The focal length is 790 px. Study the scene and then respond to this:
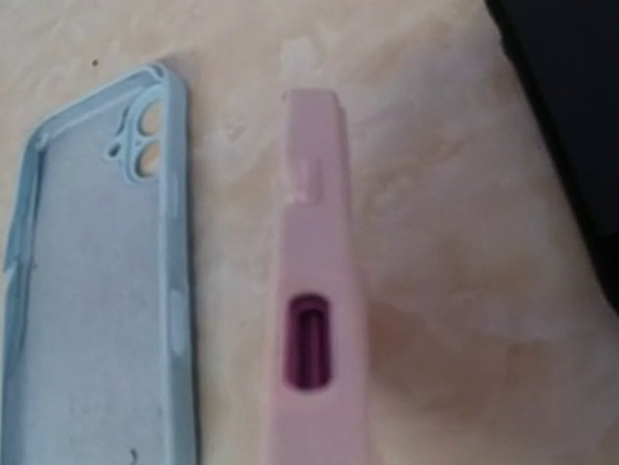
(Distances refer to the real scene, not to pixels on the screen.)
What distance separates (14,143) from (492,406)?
0.749 feet

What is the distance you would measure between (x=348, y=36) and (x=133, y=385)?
0.128 m

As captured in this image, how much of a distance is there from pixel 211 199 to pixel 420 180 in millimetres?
71

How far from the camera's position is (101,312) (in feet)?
0.829

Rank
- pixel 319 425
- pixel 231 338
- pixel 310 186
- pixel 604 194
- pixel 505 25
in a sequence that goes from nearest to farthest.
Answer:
pixel 319 425 → pixel 310 186 → pixel 604 194 → pixel 505 25 → pixel 231 338

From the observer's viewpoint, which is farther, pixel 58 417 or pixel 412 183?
pixel 58 417

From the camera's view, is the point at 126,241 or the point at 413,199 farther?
the point at 126,241

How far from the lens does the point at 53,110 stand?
31.2 cm

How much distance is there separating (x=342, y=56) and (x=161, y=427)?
0.412 feet

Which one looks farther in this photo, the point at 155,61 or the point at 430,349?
the point at 155,61

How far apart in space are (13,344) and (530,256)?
17.8cm

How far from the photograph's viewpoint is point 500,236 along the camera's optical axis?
0.198m

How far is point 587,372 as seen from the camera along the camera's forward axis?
17.5 centimetres

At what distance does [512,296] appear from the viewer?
191mm

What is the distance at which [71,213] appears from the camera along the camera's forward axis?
0.278 m

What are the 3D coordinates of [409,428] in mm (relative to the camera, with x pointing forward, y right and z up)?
(192, 25, -48)

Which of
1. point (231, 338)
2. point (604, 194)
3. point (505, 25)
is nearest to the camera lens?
point (604, 194)

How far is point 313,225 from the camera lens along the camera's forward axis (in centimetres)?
11.9

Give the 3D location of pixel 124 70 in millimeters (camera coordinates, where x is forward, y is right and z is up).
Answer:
(298, -72, 62)

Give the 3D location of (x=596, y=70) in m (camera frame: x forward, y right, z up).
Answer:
(0.188, 0.072, 0.040)

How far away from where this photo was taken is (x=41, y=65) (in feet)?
1.080

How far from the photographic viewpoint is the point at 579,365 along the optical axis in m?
0.177

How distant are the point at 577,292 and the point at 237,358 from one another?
97 millimetres
